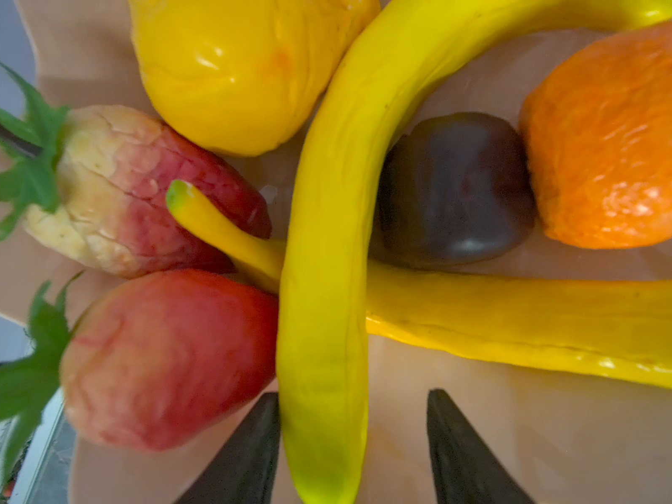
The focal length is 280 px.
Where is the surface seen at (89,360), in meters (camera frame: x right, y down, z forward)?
(-0.058, 0.024, 0.069)

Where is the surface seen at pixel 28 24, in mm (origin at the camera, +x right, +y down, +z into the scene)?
(-92, -64, 87)

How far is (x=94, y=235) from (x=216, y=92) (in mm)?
50

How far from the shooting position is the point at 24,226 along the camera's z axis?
88 millimetres

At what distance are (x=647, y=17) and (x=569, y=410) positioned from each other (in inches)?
4.98

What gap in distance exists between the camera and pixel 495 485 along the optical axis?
0.058 meters

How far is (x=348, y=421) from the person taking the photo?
8.2 centimetres

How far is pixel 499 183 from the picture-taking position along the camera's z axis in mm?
85

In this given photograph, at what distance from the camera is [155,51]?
0.078 meters

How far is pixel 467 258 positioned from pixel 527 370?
60mm

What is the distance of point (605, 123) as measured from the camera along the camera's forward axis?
2.62 inches

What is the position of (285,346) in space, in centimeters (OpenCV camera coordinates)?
(-1.5, 2.6, 8.3)

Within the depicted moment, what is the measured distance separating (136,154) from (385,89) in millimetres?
74

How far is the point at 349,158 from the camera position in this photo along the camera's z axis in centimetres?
8.0

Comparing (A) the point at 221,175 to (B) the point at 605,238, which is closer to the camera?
(B) the point at 605,238

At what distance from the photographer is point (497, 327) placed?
94 millimetres

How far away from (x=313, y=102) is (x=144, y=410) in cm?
9.0

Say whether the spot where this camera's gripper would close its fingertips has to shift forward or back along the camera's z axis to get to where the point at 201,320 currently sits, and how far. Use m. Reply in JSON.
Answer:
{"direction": "back", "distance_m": 0.018}

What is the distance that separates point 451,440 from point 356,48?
10.5 centimetres

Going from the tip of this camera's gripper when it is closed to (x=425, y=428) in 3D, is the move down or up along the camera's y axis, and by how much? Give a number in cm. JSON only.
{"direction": "down", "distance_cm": 2.1}

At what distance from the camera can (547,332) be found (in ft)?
0.292

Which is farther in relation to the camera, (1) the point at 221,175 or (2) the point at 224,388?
(1) the point at 221,175

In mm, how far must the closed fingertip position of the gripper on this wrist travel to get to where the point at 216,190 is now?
82

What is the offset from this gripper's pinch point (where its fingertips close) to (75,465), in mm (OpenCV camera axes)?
(-89, 17, 1)
